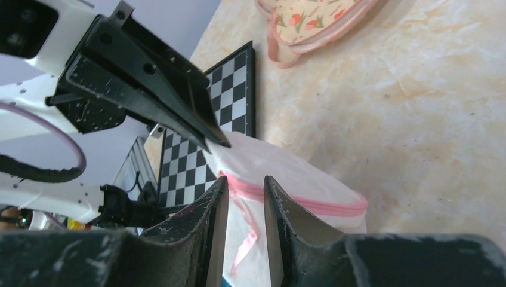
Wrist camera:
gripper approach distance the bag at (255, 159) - 0.036 m
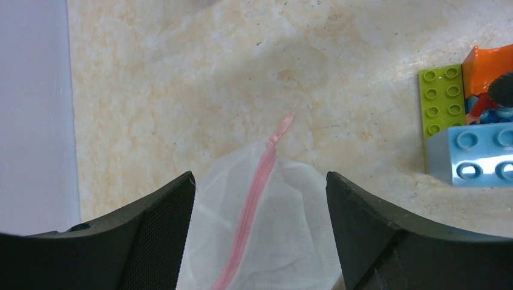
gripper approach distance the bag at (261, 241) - 0.027 m
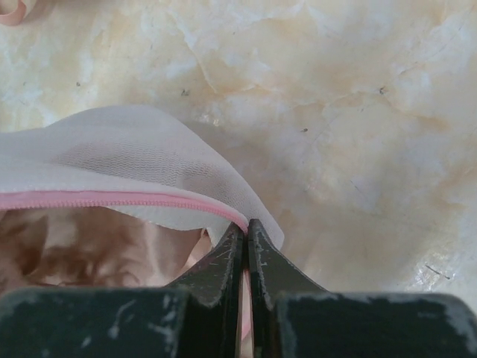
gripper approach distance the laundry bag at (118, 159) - 0.006 m
